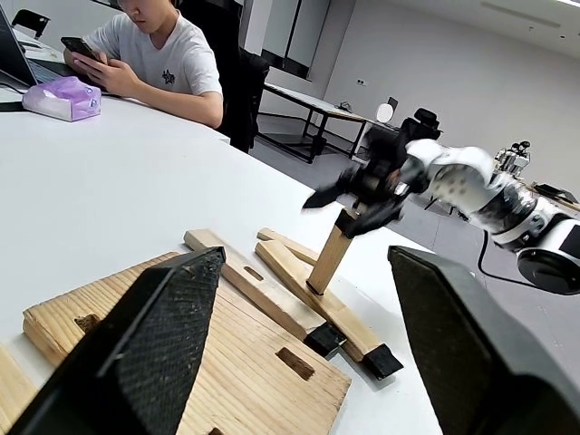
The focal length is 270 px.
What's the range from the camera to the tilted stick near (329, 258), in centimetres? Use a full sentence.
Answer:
From the viewpoint of this photo, the tilted stick near (329, 258) is 32 centimetres away.
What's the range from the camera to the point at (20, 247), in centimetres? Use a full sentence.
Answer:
From the viewpoint of this photo, the point at (20, 247) is 27 centimetres away.
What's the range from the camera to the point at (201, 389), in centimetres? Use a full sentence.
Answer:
From the viewpoint of this photo, the point at (201, 389) is 20 centimetres away.
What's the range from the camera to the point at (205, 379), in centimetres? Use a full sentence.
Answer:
From the viewpoint of this photo, the point at (205, 379) is 21 centimetres away.
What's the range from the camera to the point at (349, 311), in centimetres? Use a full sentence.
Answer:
From the viewpoint of this photo, the point at (349, 311) is 34 centimetres away.
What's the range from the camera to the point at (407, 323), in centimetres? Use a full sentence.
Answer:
From the viewpoint of this photo, the point at (407, 323) is 9 centimetres away.
